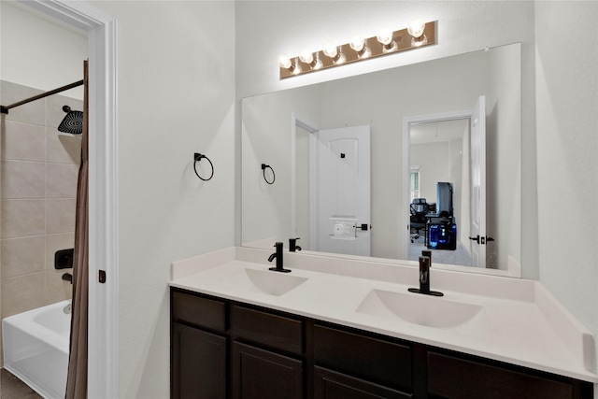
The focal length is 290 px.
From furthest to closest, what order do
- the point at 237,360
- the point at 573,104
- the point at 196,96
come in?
the point at 196,96, the point at 237,360, the point at 573,104

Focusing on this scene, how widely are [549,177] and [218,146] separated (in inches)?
67.3

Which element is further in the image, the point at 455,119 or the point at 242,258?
the point at 242,258

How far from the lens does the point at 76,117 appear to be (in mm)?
2305

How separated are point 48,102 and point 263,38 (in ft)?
6.23

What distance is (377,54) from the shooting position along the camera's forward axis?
1576 mm

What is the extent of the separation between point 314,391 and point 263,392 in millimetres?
275

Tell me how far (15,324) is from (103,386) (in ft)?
4.43

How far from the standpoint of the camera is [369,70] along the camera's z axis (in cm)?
162

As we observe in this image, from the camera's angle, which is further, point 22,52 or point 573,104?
point 22,52

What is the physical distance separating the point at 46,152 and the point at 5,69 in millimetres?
639

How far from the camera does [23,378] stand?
78.7 inches

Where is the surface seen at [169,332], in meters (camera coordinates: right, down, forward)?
(-0.73, 0.75, 1.60)

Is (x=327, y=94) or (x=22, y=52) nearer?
(x=327, y=94)

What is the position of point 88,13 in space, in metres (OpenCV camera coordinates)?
(-0.90, -0.80, 1.22)

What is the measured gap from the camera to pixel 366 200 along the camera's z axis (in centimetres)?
170

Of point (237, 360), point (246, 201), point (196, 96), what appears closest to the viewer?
point (237, 360)

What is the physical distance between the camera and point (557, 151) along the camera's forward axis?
98cm

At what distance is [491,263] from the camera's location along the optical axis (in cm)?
137

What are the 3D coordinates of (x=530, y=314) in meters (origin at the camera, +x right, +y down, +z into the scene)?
(0.92, 0.46, 1.13)

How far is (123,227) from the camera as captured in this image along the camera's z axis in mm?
1351

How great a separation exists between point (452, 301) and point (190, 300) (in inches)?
50.7

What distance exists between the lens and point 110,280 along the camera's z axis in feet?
4.29
